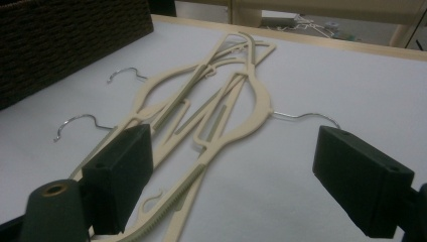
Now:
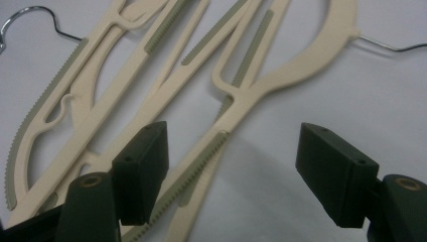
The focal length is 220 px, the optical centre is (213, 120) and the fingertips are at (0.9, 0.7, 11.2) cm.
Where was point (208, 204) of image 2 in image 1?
[194, 208]
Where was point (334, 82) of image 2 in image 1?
[264, 135]
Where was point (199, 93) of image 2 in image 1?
[186, 148]
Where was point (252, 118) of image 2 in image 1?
[219, 158]
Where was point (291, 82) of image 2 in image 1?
[240, 136]
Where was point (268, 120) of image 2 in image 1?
[229, 158]
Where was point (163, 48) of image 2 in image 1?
[164, 128]
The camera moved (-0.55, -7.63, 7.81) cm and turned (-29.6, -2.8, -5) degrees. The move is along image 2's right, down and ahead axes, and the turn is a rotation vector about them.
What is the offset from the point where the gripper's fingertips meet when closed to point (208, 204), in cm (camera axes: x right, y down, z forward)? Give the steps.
Same point in image 1: (194, 208)
Lens distortion: small
Without the rotation = (194, 208) rotated by (29.6, 2.8, 5) degrees = (204, 89)
Parallax in y = 89 - 204 = -115 px
Pixels from centre = 89 - 120 = -31 px
Depth = (focal length * move down - pixels from centre * move ahead) / parallax = (220 * (-7.63) - (-31) * 7.81) / (-115) = (-1678.6 - (-242.11)) / (-115) = -1436.49 / (-115) = 12.5 cm
Right of the camera = (x - centre x) * depth / focal length = (208 - 213) * 12.5 / 220 = -0.3 cm
Down from the camera = (y - centre y) * depth / focal length = (204 - 120) * 12.5 / 220 = 4.8 cm
Offset = (right, down, depth) - fingertips = (-0.3, 4.8, 12.5) - (0.9, 0.7, 11.2) = (-1.2, 4.1, 1.3) cm
Would the fingertips close on that exact spot? no
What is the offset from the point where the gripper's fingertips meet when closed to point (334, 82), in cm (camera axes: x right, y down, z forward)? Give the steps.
Same point in image 1: (264, 135)
Lens distortion: small
Without the rotation = (264, 135) rotated by (29.6, 2.8, 5) degrees = (285, 19)
Parallax in y = 19 - 82 = -63 px
Pixels from centre = 19 - 120 = -101 px
Depth = (focal length * move down - pixels from centre * move ahead) / parallax = (220 * (-7.63) - (-101) * 7.81) / (-63) = (-1678.6 - (-788.81)) / (-63) = -889.79 / (-63) = 14.1 cm
Right of the camera: about 7.9 cm
Down from the camera: about -2.5 cm
Offset = (right, down, depth) - fingertips = (7.9, -2.5, 14.1) - (0.9, 0.7, 11.2) = (7.0, -3.2, 2.9) cm
Would the fingertips close on that exact spot? no
